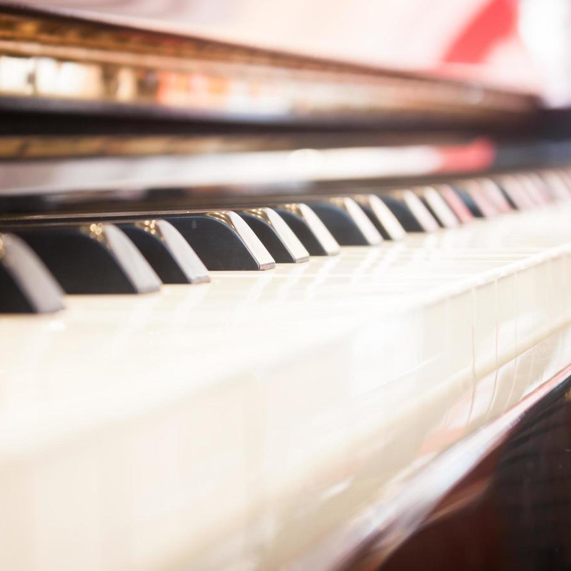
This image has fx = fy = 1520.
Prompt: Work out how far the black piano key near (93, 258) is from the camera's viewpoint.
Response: Maybe 67 centimeters.

